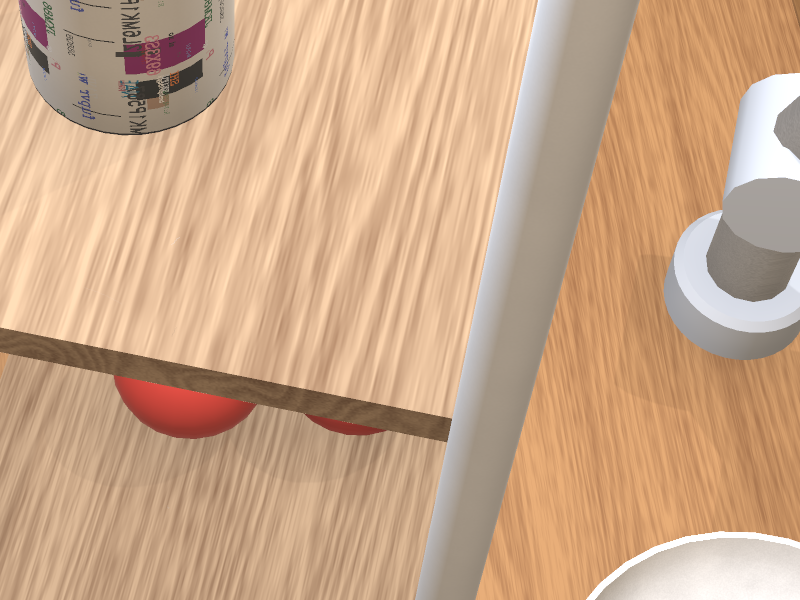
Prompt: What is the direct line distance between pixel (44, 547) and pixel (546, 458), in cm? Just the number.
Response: 24.4

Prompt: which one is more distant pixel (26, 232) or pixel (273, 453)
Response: pixel (273, 453)

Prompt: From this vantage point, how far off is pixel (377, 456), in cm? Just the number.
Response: 90.3

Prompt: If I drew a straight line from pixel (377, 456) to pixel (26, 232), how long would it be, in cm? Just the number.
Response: 35.6

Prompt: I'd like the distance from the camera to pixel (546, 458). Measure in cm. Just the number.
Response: 92.7

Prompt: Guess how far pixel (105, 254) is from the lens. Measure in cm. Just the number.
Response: 57.4

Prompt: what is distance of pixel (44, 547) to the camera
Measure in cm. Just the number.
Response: 86.6

